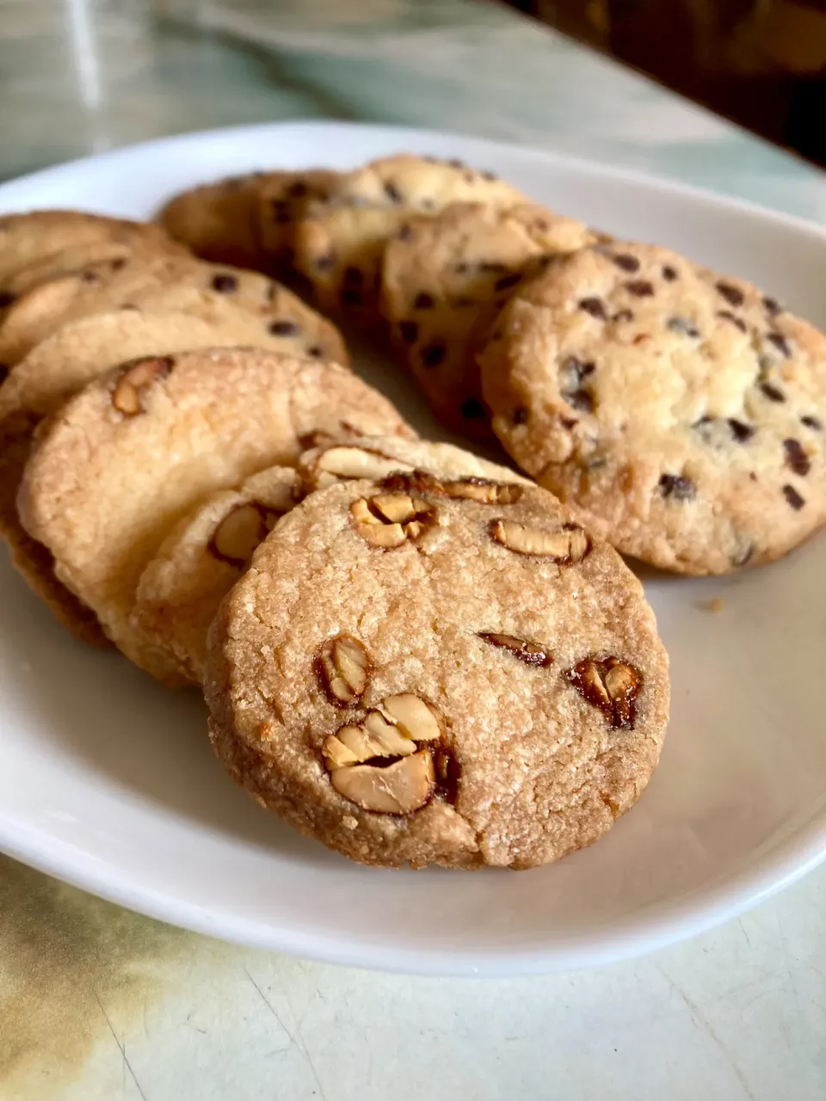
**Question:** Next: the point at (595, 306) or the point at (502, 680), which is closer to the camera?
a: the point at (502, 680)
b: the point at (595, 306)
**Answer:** a: the point at (502, 680)

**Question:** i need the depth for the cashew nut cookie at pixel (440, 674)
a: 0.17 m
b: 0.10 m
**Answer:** a: 0.17 m

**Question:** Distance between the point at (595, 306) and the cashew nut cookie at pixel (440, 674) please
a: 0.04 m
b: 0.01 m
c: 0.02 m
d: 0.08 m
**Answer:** d: 0.08 m

